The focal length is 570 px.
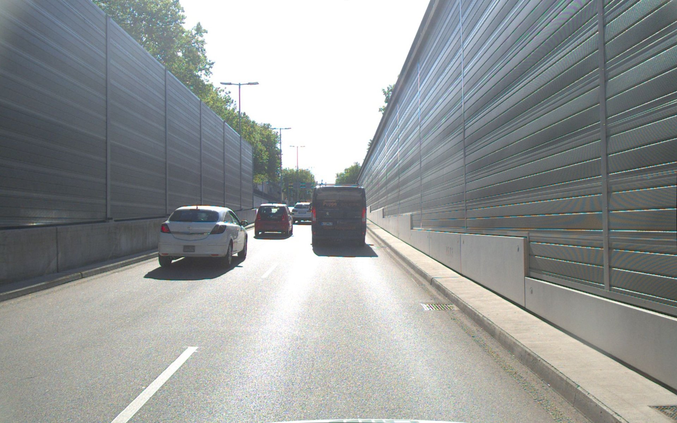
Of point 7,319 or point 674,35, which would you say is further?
point 7,319

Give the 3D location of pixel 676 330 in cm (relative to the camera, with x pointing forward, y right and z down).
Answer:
(435, 254, 89)

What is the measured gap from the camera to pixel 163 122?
62.3 feet

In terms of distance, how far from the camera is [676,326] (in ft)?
14.2

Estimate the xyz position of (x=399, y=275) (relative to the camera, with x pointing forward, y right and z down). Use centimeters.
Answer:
(1243, 122, 141)

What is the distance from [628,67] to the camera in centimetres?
511

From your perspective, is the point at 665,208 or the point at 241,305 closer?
the point at 665,208

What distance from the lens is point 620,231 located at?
5290mm

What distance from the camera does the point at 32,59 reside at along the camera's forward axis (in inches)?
425

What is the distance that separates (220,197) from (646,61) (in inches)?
976

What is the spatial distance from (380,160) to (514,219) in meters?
25.4

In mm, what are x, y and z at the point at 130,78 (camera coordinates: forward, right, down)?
(16054, -6005, -3472)

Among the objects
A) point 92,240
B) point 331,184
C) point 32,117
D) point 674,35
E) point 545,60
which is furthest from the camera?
point 331,184

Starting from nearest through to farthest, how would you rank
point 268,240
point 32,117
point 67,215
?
point 32,117, point 67,215, point 268,240

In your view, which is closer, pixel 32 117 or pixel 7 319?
pixel 7 319

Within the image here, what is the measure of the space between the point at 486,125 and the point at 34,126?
8.45m

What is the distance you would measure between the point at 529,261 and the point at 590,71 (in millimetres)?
2777

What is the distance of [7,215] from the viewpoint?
9978 mm

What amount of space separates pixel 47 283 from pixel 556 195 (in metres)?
8.43

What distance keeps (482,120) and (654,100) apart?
542 centimetres

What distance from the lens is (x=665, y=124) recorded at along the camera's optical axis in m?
4.52

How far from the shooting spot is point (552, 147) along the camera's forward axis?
22.6ft

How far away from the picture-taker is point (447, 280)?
10687 millimetres
